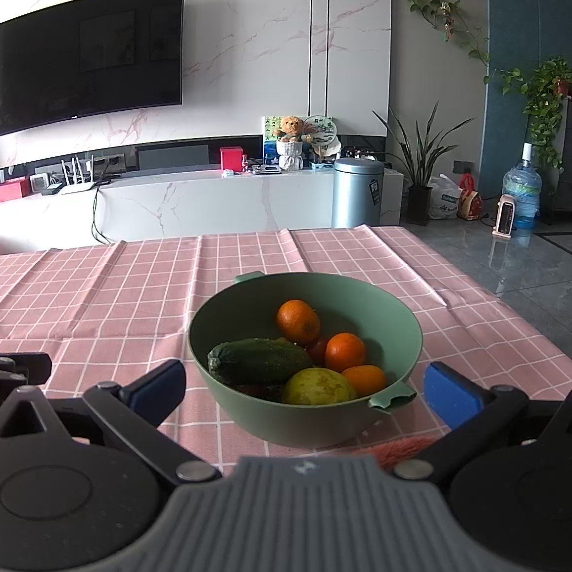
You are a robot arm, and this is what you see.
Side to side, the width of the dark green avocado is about 35 millimetres.
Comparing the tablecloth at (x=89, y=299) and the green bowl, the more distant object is the tablecloth.
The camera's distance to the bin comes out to 1716 millimetres.
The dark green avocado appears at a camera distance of 252 millimetres.
